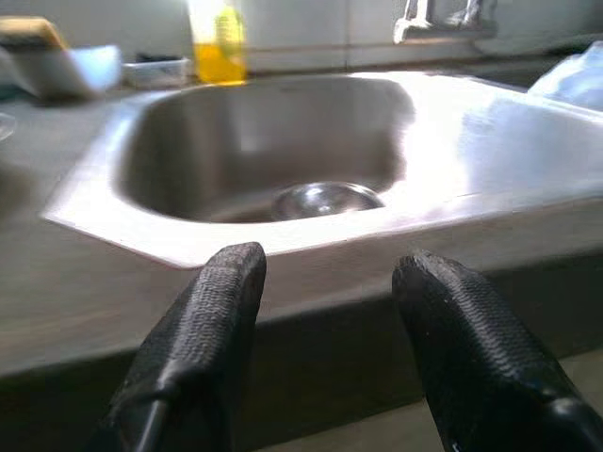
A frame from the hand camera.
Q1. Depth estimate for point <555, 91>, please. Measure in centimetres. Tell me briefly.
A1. The estimated depth of point <555, 91> from the camera is 41.6 cm.

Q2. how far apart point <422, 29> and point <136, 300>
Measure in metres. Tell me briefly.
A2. Point <422, 29> and point <136, 300> sit about 0.566 m from each other.

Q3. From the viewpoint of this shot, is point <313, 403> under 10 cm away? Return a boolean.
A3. false

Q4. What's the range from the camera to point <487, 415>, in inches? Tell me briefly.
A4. In this image, the depth of point <487, 415> is roughly 2.4 in.

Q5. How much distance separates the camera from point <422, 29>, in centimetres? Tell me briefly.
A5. Point <422, 29> sits 54.4 cm from the camera.

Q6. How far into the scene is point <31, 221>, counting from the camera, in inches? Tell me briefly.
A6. The z-distance from the camera to point <31, 221> is 7.1 in.

